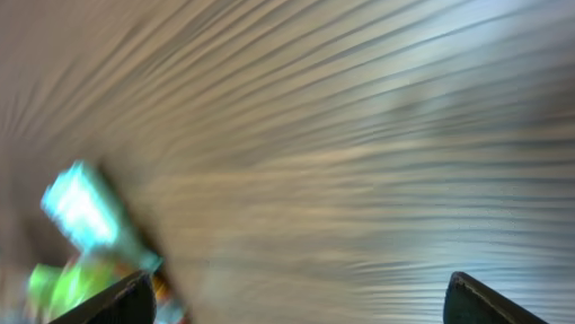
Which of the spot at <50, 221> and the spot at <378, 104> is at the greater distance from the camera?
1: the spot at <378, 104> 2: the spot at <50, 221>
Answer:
2: the spot at <50, 221>
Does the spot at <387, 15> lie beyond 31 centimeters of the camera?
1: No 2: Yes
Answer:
1: No
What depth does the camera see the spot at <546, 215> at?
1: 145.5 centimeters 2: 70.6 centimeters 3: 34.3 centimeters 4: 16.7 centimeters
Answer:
4: 16.7 centimeters
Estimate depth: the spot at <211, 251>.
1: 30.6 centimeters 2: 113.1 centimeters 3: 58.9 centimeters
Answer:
1: 30.6 centimeters
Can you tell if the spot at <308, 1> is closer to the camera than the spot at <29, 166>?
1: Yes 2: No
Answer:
1: Yes
